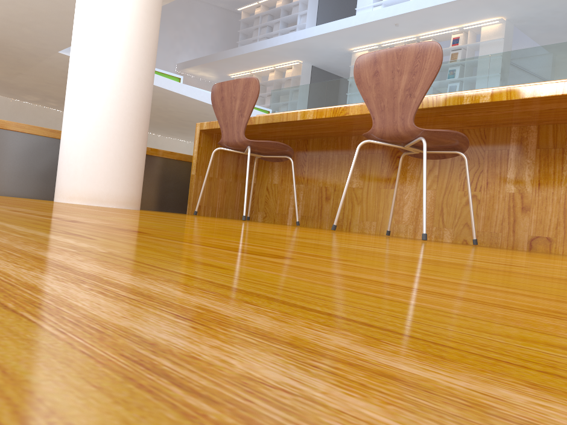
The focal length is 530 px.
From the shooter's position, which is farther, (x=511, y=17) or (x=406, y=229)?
(x=511, y=17)

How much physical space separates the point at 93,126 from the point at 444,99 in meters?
1.64

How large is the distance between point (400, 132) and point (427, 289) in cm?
183

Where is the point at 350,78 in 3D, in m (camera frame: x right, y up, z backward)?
(1.39, 2.77, -11.04)

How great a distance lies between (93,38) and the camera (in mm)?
2612

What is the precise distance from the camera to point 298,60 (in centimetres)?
1368

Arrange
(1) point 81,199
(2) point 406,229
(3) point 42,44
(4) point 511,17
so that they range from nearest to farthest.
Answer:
(1) point 81,199, (2) point 406,229, (3) point 42,44, (4) point 511,17

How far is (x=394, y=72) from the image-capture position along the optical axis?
1.95 meters

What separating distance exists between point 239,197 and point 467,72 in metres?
6.82

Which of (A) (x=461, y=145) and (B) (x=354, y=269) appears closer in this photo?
(B) (x=354, y=269)

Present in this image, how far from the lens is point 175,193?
12.0 ft

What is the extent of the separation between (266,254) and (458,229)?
7.94 ft

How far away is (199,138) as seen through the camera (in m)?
3.47

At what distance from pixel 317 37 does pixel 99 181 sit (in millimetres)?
10110

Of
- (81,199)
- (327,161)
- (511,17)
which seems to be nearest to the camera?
(81,199)

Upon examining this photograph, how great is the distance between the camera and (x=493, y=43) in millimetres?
9997

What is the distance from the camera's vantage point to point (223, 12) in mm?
16986

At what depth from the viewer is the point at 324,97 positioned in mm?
11537

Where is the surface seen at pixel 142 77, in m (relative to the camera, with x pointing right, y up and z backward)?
(-0.72, 0.69, -2.72)

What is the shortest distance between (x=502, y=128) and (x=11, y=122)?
2534 millimetres

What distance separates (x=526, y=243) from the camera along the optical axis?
234cm

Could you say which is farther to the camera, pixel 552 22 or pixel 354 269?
pixel 552 22

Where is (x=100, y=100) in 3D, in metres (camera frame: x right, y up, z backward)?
(-0.89, 0.55, -2.61)
